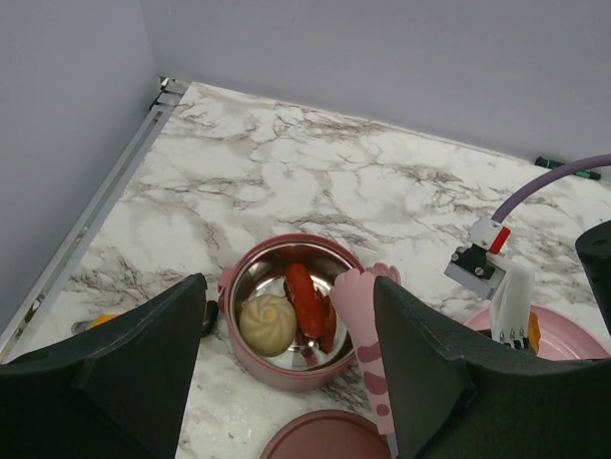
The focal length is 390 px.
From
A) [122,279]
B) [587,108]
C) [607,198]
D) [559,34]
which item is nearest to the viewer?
[122,279]

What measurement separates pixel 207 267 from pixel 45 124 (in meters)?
0.231

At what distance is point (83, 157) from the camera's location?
49.2cm

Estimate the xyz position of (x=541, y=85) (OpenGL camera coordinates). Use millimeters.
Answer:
(317, 193, -524)

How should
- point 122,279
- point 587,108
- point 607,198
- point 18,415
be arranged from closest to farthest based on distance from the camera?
point 18,415 → point 122,279 → point 587,108 → point 607,198

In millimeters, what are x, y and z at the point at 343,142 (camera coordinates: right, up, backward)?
(56, 129, -586)

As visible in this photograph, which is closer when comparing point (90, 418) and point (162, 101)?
point (90, 418)

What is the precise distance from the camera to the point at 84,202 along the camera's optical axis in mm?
509

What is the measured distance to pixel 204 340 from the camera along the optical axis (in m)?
0.405

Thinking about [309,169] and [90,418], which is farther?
[309,169]

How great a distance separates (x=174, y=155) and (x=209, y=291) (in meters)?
0.211

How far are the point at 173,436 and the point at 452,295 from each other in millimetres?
412

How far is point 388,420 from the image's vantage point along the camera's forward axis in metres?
0.287

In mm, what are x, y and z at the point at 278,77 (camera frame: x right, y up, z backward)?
(-41, 232, -602)

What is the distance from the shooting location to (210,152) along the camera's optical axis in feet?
1.795

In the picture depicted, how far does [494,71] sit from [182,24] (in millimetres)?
441

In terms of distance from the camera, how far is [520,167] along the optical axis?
0.600 m

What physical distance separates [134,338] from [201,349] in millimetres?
334

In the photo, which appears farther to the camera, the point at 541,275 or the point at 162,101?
the point at 162,101

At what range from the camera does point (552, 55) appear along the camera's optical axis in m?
0.492

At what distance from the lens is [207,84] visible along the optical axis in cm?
63.4

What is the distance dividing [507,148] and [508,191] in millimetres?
85

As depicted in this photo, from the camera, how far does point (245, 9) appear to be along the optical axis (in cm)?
53.2
